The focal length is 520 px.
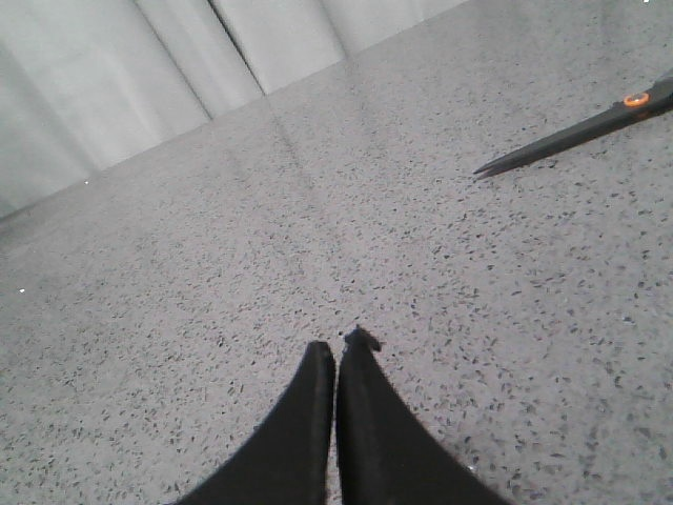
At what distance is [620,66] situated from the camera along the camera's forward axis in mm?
305

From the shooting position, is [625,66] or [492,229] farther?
[625,66]

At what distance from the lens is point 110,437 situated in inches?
8.93

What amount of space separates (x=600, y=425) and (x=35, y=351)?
32.0cm

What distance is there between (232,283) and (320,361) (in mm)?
197

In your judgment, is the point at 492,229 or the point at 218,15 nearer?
the point at 492,229

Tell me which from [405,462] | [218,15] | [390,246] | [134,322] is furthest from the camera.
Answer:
[218,15]

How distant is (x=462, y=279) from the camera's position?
213mm

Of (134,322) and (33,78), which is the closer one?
(134,322)

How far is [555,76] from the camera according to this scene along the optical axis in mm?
331

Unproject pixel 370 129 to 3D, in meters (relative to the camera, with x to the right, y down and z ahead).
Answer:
(0.025, -0.077, 0.391)

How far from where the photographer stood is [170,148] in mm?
602

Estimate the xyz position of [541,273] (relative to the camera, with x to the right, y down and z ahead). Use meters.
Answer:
(0.077, 0.016, 0.197)

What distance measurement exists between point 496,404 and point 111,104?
571 mm

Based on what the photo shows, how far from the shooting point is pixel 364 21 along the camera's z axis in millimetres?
577

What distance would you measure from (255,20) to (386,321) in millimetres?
449

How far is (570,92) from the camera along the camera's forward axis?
30.6 cm

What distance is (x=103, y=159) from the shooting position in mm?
633

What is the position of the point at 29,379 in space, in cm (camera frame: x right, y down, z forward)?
(-17.6, 8.5, 30.1)

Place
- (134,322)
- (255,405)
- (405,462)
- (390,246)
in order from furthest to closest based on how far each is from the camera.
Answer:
(134,322) > (390,246) > (255,405) > (405,462)

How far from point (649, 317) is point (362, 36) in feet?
1.62

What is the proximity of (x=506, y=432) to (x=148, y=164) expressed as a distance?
1.723 feet

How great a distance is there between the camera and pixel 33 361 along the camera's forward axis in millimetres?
317
